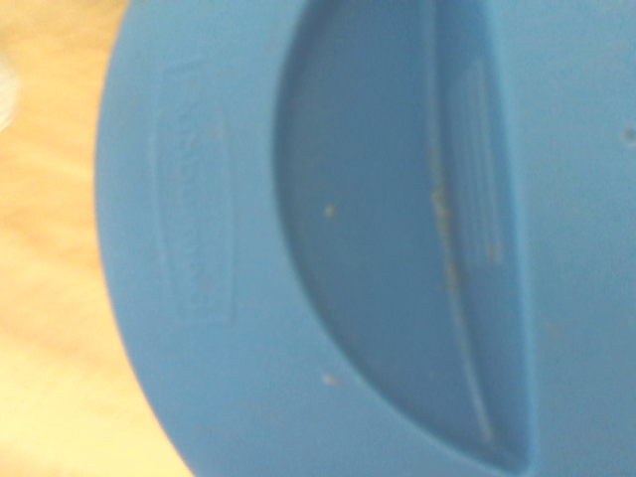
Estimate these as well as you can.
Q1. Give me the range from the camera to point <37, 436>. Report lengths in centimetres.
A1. 36.9 cm

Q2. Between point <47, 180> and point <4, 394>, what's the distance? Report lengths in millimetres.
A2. 133 mm

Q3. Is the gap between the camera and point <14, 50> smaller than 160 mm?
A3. no

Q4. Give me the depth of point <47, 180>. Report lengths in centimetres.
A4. 38.0 cm

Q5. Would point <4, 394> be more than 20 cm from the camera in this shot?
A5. yes

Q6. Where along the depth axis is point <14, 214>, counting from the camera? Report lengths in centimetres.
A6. 37.6 cm

